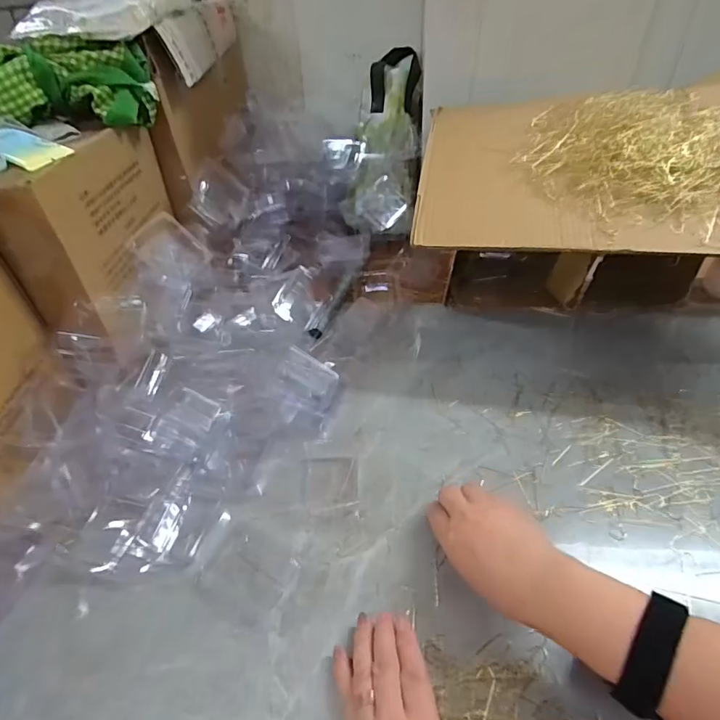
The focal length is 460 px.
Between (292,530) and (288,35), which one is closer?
(292,530)

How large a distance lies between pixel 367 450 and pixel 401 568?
13.9 centimetres

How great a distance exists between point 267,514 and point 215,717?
0.166 metres

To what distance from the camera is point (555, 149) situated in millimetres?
598

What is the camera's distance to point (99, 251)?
562mm

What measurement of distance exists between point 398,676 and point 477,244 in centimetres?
42.1

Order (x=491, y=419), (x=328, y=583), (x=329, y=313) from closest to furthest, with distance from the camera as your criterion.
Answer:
(x=328, y=583), (x=491, y=419), (x=329, y=313)

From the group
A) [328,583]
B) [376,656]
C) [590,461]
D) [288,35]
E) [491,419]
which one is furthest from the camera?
[288,35]

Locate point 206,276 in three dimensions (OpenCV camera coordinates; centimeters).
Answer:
(-22.1, -12.0, 66.7)

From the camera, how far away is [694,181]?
51.7cm

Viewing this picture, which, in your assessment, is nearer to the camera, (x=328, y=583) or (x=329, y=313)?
(x=328, y=583)

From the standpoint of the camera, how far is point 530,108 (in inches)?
26.63

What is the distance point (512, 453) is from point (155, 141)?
66.5 cm

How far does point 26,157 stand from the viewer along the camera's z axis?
495 mm

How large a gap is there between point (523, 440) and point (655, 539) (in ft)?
0.498

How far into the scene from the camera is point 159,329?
60.2 cm

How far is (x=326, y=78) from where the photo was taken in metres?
0.933

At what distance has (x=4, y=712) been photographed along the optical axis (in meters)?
0.362

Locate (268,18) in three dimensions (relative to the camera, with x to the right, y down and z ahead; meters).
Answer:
(-0.174, -0.647, 0.877)

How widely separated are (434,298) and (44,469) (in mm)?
566

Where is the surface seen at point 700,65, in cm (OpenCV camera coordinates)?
(64.0, -55.3, 87.0)

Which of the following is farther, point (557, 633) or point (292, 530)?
point (292, 530)

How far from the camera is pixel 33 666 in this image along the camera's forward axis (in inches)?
15.22
